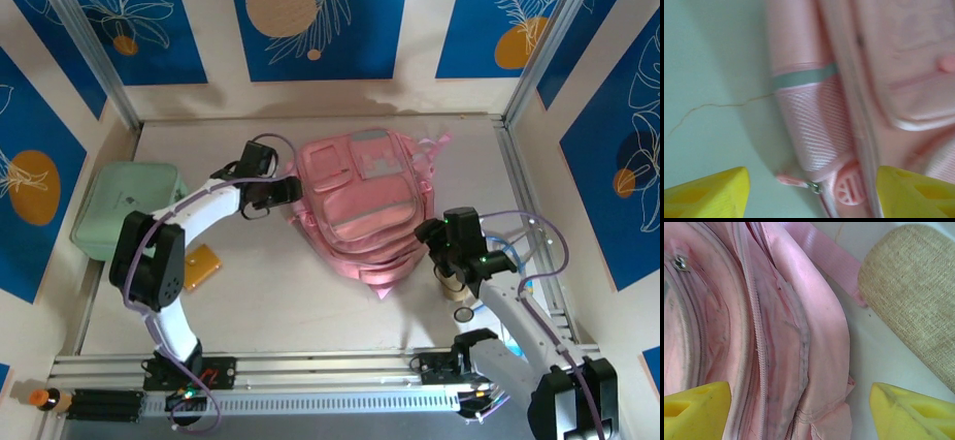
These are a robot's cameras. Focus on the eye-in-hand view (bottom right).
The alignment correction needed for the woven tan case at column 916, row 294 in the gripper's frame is 7 centimetres right and 4 centimetres up.
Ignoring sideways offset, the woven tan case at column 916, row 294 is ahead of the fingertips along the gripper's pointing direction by 4 centimetres.
